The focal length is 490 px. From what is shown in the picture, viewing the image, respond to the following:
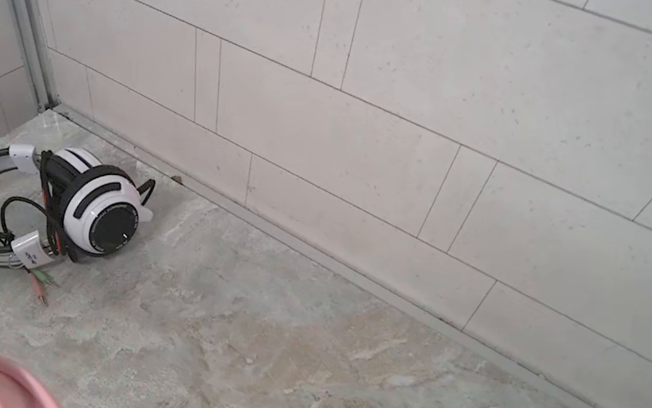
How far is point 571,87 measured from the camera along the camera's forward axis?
474mm

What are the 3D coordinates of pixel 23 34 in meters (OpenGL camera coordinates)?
(-0.467, 0.244, -0.738)

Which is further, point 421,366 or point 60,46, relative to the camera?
point 60,46

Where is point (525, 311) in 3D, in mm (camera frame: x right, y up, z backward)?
(219, -119, -597)

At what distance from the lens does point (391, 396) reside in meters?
0.54

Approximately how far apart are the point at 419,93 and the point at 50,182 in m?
0.42

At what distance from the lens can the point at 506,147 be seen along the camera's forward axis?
0.52 meters

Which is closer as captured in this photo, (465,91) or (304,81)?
(465,91)

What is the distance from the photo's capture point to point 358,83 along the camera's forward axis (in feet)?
1.84

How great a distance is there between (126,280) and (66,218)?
0.323 ft

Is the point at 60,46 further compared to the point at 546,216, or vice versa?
the point at 60,46

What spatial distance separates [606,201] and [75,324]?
54.3cm

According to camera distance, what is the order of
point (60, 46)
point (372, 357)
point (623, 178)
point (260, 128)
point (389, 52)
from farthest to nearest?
point (60, 46), point (260, 128), point (372, 357), point (389, 52), point (623, 178)

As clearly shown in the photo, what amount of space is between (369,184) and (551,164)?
7.34 inches

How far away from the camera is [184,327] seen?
538 millimetres

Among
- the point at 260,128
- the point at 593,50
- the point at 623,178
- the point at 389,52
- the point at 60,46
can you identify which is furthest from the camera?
the point at 60,46

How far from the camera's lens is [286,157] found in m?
0.65

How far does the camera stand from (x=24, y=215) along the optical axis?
602mm

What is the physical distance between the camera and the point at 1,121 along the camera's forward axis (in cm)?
75.9

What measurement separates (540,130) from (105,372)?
1.559ft

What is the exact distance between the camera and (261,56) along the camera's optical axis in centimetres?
59.9

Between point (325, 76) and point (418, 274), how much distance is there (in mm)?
251

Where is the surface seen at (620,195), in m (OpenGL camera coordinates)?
(0.250, 0.000, -0.496)
